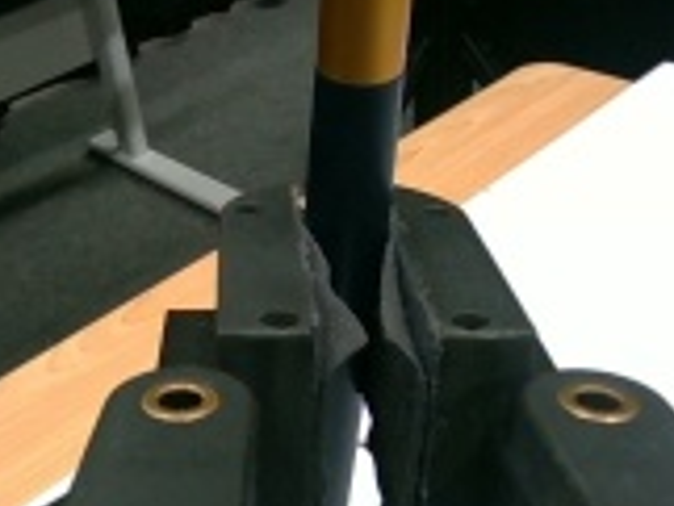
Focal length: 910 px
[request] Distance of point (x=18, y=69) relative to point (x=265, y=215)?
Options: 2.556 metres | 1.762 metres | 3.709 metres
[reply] 1.762 metres
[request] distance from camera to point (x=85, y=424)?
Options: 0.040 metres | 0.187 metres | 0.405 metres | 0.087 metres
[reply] 0.405 metres
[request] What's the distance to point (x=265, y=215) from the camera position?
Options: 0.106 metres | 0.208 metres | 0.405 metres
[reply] 0.106 metres
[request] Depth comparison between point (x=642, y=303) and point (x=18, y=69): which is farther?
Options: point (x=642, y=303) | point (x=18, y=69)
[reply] point (x=18, y=69)
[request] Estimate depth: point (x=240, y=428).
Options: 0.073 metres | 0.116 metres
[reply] 0.073 metres
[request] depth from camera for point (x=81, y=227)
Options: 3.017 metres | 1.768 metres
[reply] 1.768 metres
